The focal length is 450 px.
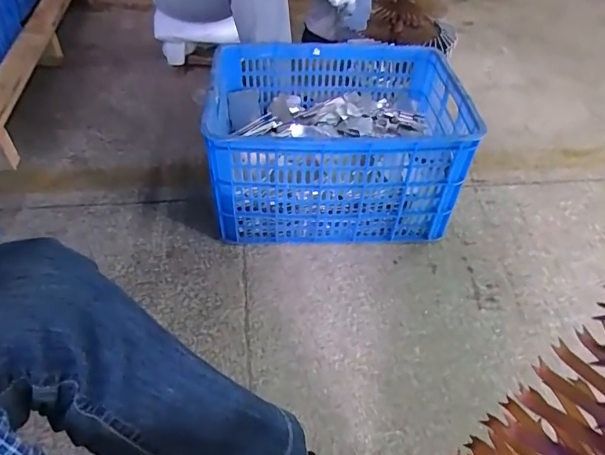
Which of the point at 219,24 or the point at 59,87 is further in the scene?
the point at 59,87

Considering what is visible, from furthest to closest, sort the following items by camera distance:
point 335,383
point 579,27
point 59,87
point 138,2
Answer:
point 579,27, point 138,2, point 59,87, point 335,383

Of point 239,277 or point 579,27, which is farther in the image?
point 579,27

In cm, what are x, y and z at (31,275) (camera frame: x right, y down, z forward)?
(-18.8, 3.4, 31.0)

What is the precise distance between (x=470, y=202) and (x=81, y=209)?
2.800 feet

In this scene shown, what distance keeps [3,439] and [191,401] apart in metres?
0.157

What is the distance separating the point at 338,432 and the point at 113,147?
83.7 cm

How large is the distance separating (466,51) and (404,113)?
0.668 m

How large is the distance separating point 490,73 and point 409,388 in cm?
112.8

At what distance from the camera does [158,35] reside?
121.1 cm

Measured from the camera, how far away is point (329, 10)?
133.8 cm

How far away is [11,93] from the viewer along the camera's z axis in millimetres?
993

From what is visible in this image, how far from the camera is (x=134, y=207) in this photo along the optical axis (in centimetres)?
94.7

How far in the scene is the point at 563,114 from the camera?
1.325 metres

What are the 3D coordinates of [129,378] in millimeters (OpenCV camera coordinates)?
(-140, 123, 364)

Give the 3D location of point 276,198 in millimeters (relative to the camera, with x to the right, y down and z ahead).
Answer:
(-47, -53, 816)

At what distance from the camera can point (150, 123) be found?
3.910ft

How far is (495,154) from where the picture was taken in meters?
1.167

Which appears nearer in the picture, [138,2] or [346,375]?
[346,375]

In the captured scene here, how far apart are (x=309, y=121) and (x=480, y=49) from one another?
0.868 metres

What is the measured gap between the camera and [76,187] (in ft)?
3.207

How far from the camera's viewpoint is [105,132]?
109.1cm

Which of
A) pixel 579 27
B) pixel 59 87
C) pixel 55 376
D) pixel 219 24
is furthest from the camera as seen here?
pixel 579 27
